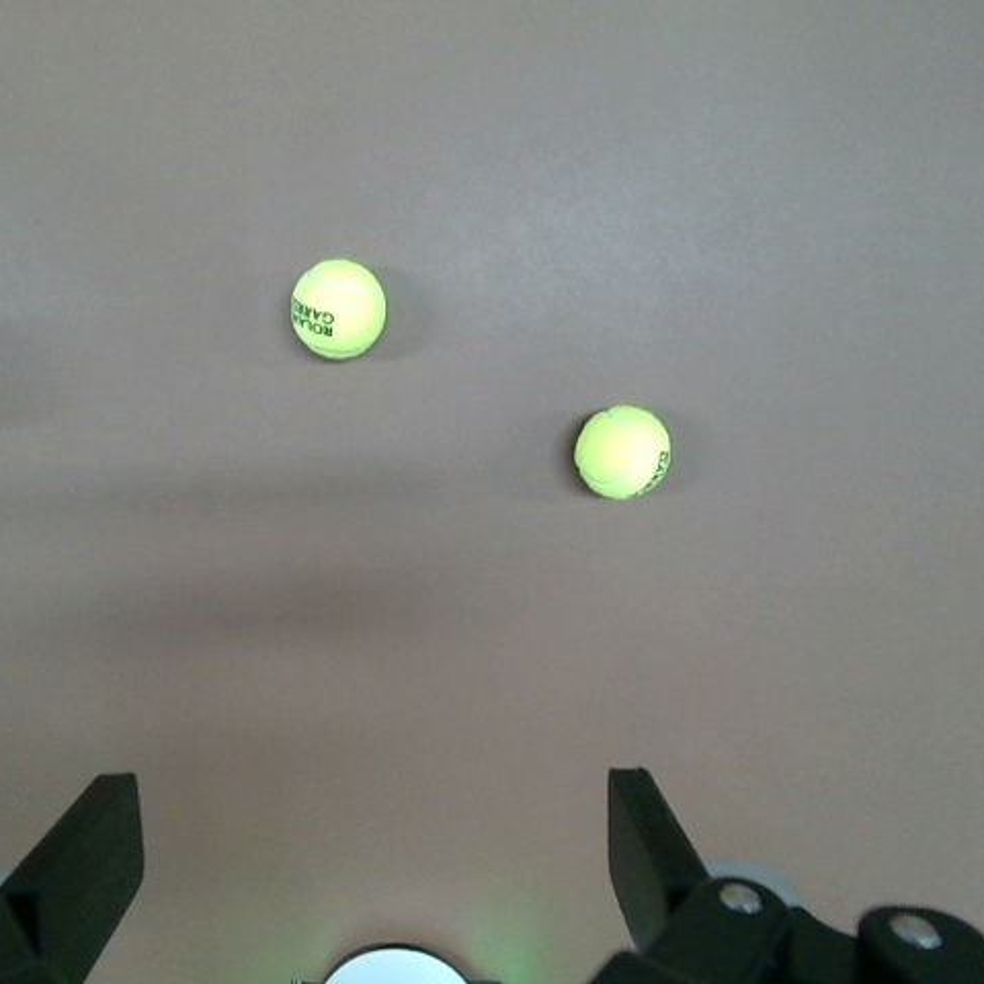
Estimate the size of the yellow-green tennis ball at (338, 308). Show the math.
True size ≈ 6.9 cm
Opposite edges: (338, 259), (338, 359)
Apparent size = 359 − 259 = 100 px
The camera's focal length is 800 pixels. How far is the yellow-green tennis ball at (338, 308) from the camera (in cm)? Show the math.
Distance from the camera = focal length × true size ÷ apparent size = 800 × 6.9 ÷ 100 = 55.2 cm
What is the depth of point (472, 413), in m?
0.61
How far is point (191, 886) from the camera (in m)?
0.69
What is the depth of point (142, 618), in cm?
64.8
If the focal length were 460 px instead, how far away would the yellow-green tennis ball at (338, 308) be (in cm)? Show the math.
Distance from the camera = focal length × true size ÷ apparent size = 460 × 6.9 ÷ 100 = 31.7 cm
